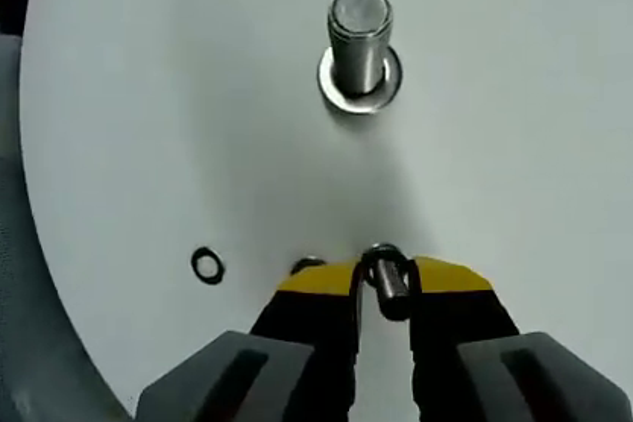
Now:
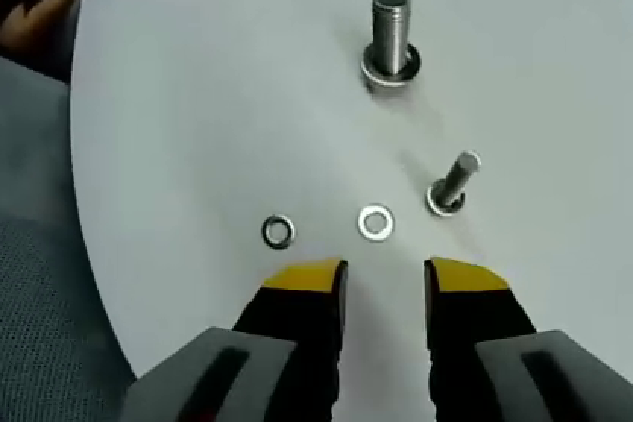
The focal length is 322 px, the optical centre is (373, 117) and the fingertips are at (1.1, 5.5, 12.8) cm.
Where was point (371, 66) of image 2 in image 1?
[333, 84]
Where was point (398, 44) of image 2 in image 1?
[369, 65]
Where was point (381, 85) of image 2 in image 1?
[344, 111]
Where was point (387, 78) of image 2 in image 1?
[354, 100]
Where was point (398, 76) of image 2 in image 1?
[369, 97]
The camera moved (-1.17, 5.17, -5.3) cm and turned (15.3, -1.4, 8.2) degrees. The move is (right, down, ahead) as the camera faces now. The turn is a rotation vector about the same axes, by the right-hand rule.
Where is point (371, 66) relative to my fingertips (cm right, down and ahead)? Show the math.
Match in image 1: (333, 84)
Lens distortion: small
With the camera's turn undone = (333, 84) rotated by (-15.3, 1.4, -8.2) degrees = (342, 176)
Shift in y = 176 - 66 = 110 px
Pixels from centre = 176 - 117 = 59 px
Depth = (focal length · move down - pixels from centre · move ahead) / shift = (322 · 5.17 - 59 · (-5.3)) / 110 = (1664.74 - (-312.7)) / 110 = 1977.44 / 110 = 18.0 cm
Right of the camera = (x - centre x) · depth / focal length = (371 - 373) · 18.0 / 322 = -0.1 cm
Down from the camera = (y - centre y) · depth / focal length = (66 - 117) · 18.0 / 322 = -2.9 cm
From the fingertips = (right, down, depth) - fingertips = (-0.1, -2.9, 18.0) - (1.1, 5.5, 12.8) = (-1.2, -8.4, 5.2) cm
Between the fingers? no
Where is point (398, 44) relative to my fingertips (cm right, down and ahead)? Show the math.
Match in image 1: (369, 65)
Lens distortion: small
With the camera's turn undone = (369, 65) rotated by (-15.3, 1.4, -8.2) degrees = (376, 152)
Shift in y = 152 - 44 = 108 px
Pixels from centre = 152 - 117 = 35 px
Depth = (focal length · move down - pixels from centre · move ahead) / shift = (322 · 5.17 - 35 · (-5.3)) / 108 = (1664.74 - (-185.5)) / 108 = 1850.24 / 108 = 17.1 cm
Right of the camera = (x - centre x) · depth / focal length = (398 - 373) · 17.1 / 322 = 1.3 cm
Down from the camera = (y - centre y) · depth / focal length = (44 - 117) · 17.1 / 322 = -3.9 cm
From the fingertips = (right, down, depth) - fingertips = (1.3, -3.9, 17.1) - (1.1, 5.5, 12.8) = (0.2, -9.4, 4.3) cm
Between the fingers? no
